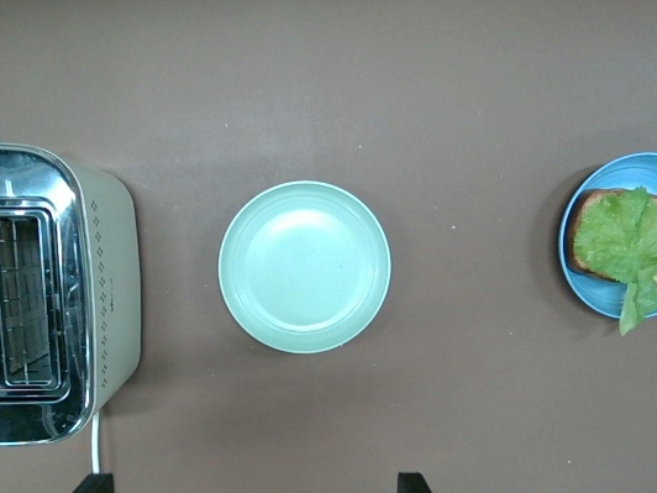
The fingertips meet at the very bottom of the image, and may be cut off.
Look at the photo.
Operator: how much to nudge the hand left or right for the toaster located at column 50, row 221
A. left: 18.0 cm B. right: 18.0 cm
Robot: A
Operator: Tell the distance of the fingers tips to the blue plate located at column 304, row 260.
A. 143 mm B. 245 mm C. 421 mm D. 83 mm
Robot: C
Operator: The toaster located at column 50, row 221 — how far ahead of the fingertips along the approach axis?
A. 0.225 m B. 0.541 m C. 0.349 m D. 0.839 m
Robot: A
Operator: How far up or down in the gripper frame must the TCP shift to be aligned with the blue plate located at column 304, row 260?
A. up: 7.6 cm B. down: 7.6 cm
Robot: A
